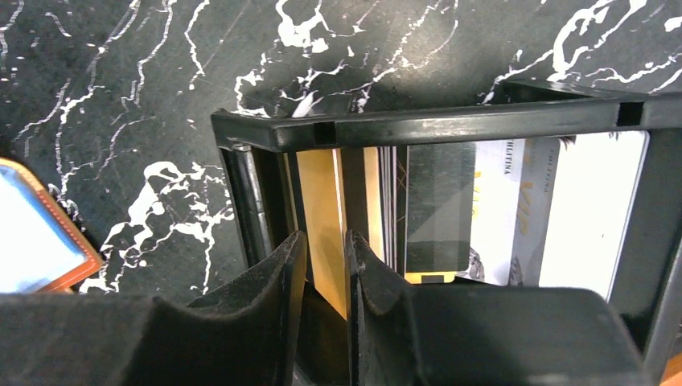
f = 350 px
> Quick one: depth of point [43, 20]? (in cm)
~17.2 centimetres
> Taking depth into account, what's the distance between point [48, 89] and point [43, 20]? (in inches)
~1.3 inches
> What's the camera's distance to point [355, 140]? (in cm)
~11.3 centimetres
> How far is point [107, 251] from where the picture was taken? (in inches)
~8.7 inches
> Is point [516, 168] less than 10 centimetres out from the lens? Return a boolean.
false
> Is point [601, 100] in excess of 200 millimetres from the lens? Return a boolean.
false
